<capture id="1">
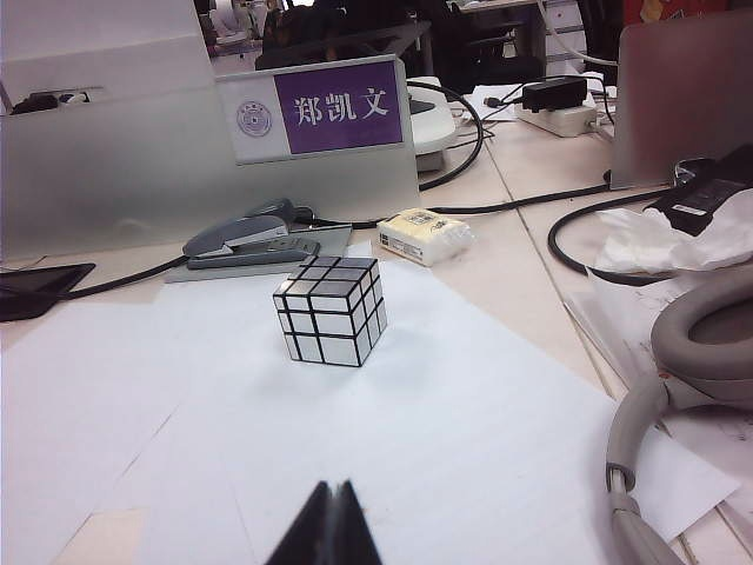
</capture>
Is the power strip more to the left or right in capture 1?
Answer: right
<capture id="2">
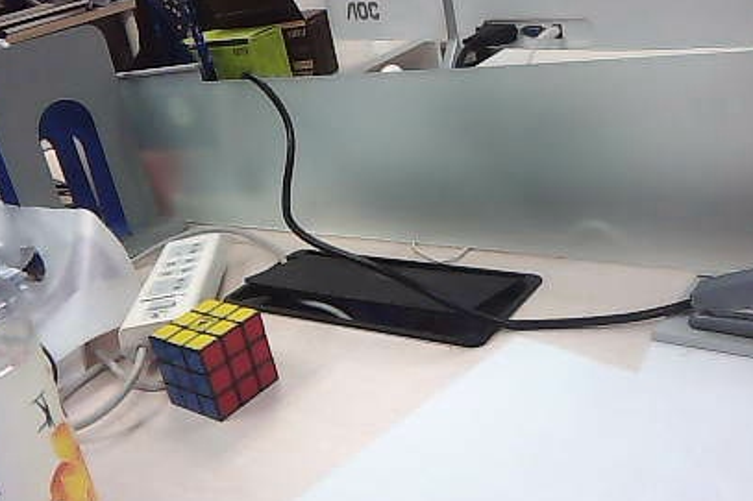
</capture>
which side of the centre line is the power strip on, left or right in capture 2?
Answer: left
